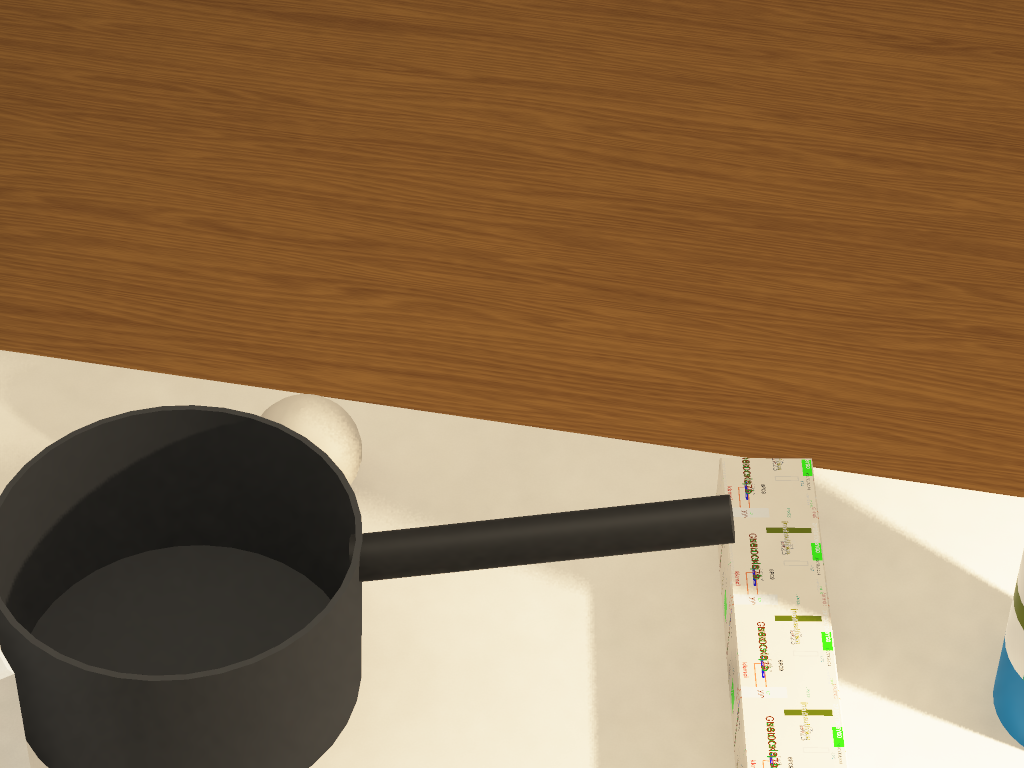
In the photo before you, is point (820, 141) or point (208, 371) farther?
point (820, 141)

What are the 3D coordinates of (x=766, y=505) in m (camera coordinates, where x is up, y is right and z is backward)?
(-0.059, 0.124, -1.297)

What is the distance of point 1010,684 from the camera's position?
48.42 inches

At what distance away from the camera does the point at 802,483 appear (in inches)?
51.50

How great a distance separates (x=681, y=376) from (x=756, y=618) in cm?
124.0

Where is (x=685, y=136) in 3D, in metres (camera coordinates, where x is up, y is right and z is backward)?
(0.255, 0.179, -2.739)

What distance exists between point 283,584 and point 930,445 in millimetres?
1221

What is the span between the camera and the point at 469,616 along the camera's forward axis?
4.240 ft

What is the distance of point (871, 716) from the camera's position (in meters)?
1.251

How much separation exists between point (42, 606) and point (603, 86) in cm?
160.8

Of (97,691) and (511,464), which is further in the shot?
(511,464)

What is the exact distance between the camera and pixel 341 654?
1.200m

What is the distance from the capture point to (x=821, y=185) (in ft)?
8.809

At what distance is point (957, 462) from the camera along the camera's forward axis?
240.1 cm

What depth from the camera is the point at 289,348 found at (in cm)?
249.6

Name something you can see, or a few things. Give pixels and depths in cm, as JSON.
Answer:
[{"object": "pot", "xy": [228, 583], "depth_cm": 130.0}]

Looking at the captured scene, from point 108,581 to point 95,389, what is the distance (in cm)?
14.2

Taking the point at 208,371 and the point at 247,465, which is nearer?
the point at 247,465
